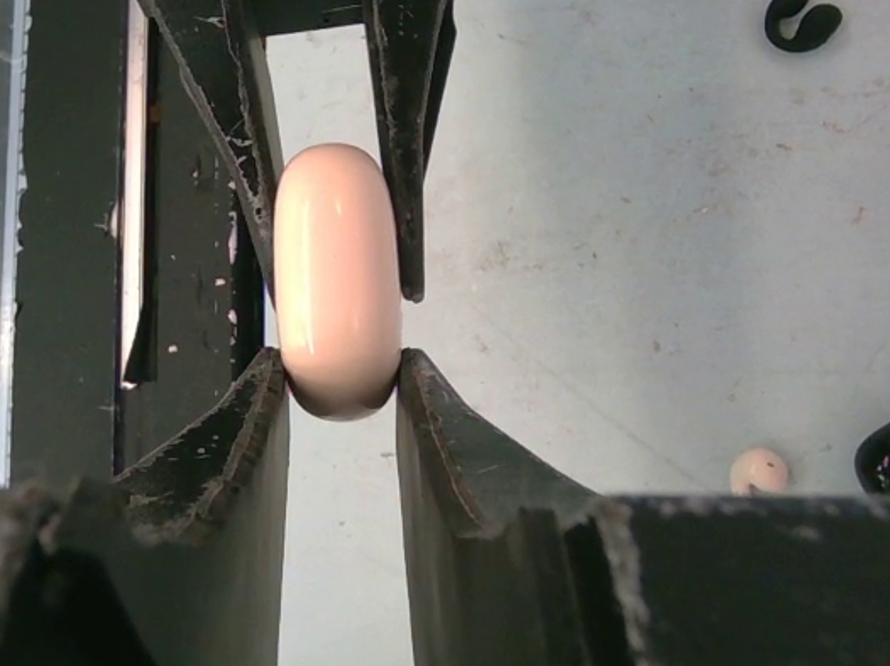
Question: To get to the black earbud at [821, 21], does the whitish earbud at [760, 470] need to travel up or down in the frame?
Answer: up

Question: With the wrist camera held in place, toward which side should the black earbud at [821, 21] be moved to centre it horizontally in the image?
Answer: left

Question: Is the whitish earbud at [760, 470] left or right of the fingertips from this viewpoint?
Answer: right

